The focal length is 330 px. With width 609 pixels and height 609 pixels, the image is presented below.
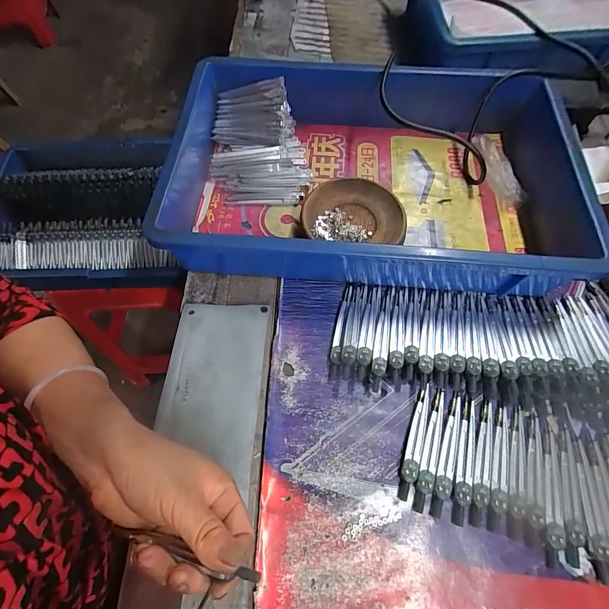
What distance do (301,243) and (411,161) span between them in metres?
0.249

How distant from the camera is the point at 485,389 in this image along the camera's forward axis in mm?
327

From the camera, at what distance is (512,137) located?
0.480m

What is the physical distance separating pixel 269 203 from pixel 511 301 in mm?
297

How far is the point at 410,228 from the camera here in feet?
1.367

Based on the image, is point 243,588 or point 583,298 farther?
point 583,298

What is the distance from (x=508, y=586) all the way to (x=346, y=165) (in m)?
0.476

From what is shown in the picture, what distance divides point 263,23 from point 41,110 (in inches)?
59.44

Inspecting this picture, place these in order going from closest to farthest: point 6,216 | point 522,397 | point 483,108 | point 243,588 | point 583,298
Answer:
point 243,588 < point 522,397 < point 583,298 < point 483,108 < point 6,216

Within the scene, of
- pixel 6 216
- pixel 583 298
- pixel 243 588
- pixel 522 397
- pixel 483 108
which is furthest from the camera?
pixel 6 216

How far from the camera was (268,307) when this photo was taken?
36.1 cm

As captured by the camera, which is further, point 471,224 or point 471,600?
point 471,224

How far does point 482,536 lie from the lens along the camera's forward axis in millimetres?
272

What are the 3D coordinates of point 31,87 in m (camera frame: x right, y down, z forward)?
(-1.262, -0.989, 1.548)

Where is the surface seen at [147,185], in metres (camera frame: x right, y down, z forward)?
(-0.273, -0.202, 0.577)

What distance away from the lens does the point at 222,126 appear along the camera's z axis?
17.47 inches

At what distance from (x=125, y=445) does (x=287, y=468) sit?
143 millimetres

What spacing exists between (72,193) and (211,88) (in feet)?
1.058

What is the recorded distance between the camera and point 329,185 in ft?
1.311

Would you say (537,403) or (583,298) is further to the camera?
(583,298)

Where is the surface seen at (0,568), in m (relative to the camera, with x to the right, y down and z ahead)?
(-0.172, 0.149, 0.169)

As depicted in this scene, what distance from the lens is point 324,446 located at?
0.992ft

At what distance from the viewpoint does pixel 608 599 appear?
25.4 centimetres
